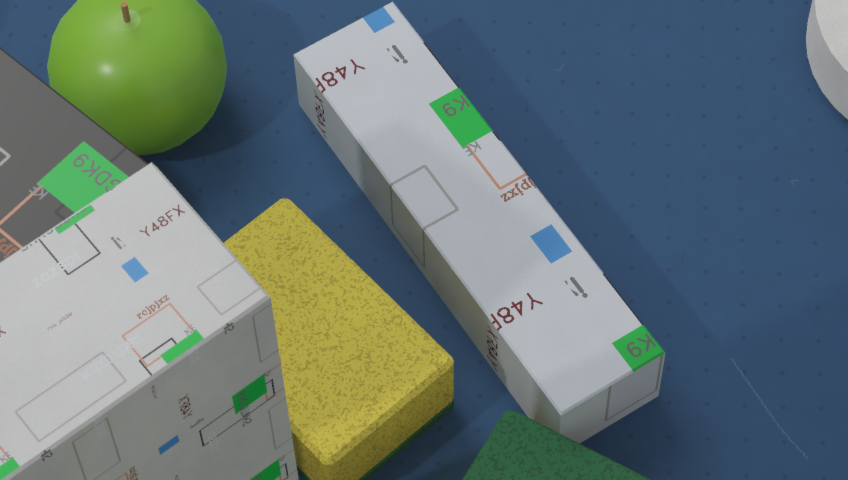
which is nearer, pixel (x=157, y=418) or the box at (x=478, y=227)
pixel (x=157, y=418)
Estimate how far from the lens pixel (x=202, y=201) is. Use cm. Just the number.
90.0
I want to know how far the sponge at (x=342, y=350) is from the camera. Use cm. Just the number.
82.5
